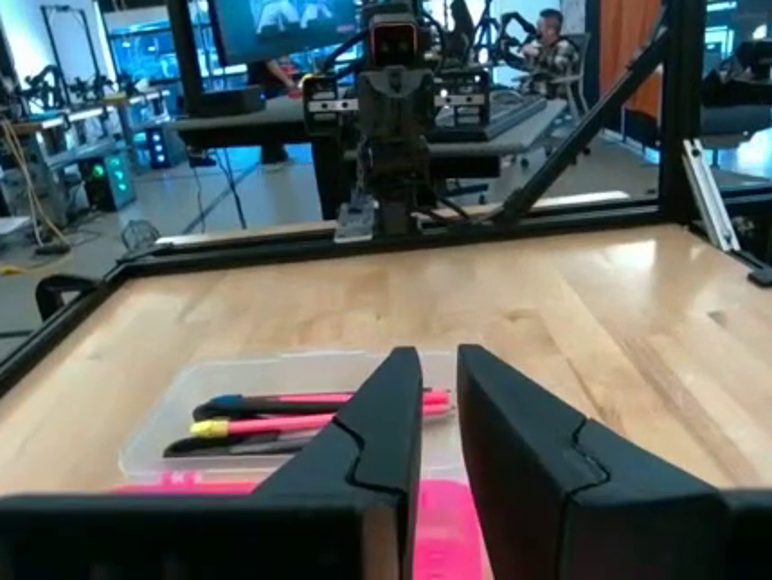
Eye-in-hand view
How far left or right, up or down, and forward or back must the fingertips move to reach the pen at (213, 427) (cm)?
left: 12.3 centimeters, down: 18.4 centimeters, forward: 23.5 centimeters
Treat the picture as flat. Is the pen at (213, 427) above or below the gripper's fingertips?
below
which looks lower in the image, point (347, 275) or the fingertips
the fingertips
